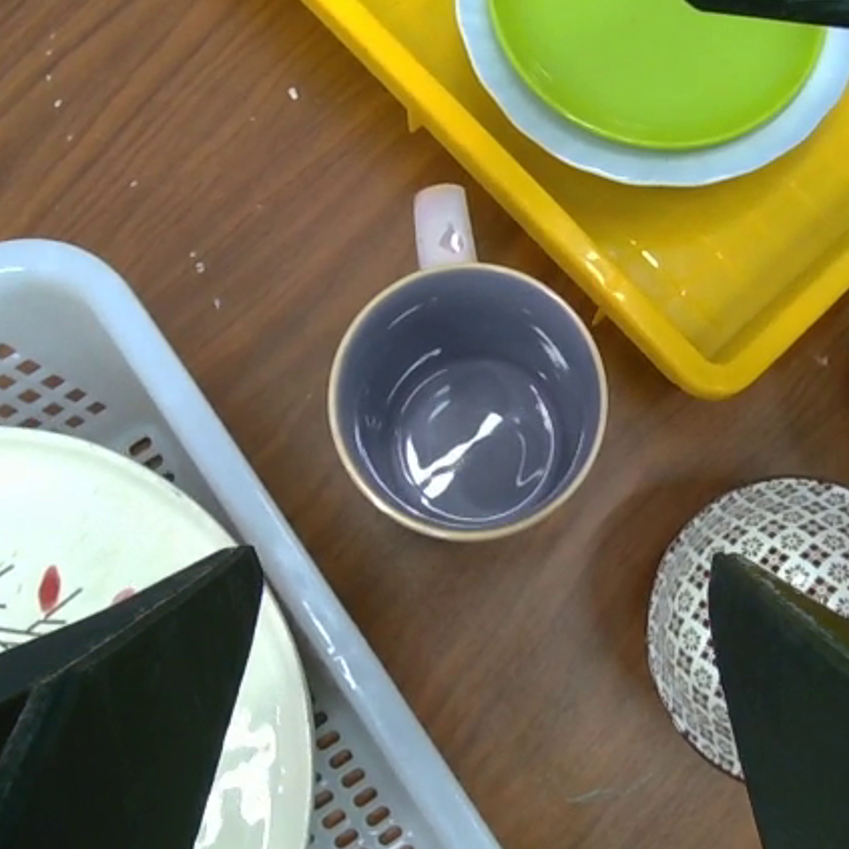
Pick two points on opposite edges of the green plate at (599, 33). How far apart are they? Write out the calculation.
Actual size ≈ 13.8 cm
Edges: (504, 50), (819, 50)
Apparent size = 819 − 504 = 315 px
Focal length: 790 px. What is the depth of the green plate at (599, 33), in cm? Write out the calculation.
Distance from the camera = focal length × actual size ÷ apparent size = 790 × 13.8 ÷ 315 = 34.6 cm
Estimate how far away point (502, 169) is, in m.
0.304
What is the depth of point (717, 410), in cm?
36.1
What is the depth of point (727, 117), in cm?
33.4
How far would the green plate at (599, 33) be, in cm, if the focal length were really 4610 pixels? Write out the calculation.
Distance from the camera = focal length × actual size ÷ apparent size = 4610 × 13.8 ÷ 315 = 202.0 cm
